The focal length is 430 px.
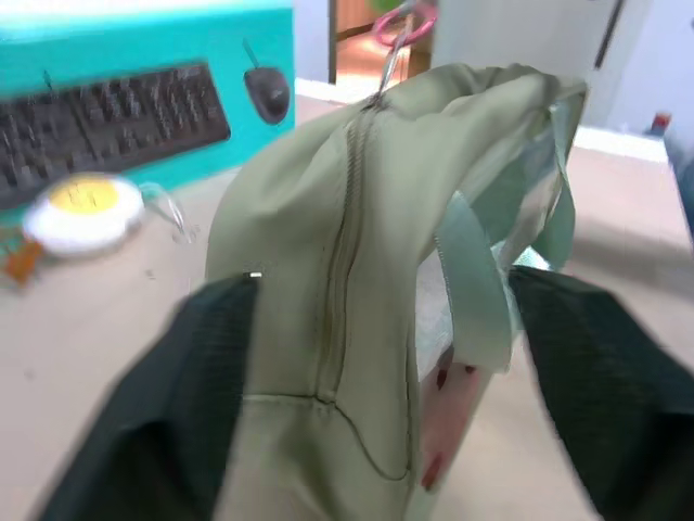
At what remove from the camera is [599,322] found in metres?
0.072

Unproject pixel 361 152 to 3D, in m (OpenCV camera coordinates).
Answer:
(0.004, -0.028, 0.109)

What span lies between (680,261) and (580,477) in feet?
1.243

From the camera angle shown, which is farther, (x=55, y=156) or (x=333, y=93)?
(x=333, y=93)

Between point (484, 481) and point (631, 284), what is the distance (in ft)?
0.736

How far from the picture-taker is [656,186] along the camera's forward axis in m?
0.476

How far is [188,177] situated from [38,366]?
0.762ft

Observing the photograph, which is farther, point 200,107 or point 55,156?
point 200,107

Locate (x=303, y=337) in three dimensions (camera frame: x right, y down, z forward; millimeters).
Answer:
(-12, 22, 123)

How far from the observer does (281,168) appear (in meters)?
0.115

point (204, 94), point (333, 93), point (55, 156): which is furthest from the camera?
point (333, 93)

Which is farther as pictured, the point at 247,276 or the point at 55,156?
the point at 55,156

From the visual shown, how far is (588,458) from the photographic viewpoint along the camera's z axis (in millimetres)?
73

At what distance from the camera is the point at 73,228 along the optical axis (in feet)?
1.048

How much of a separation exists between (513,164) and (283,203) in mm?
95

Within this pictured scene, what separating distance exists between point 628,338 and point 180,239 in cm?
35.4

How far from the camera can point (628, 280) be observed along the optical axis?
33.7 centimetres

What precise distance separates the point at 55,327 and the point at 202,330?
10.69 inches

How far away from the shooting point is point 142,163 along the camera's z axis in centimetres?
39.4

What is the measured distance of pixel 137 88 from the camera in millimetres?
368

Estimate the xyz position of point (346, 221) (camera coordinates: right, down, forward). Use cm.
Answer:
(0.0, -1.0, 11.0)

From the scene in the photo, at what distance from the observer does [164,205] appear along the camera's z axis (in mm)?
405

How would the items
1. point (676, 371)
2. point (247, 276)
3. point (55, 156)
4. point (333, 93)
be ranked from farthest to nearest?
point (333, 93), point (55, 156), point (247, 276), point (676, 371)
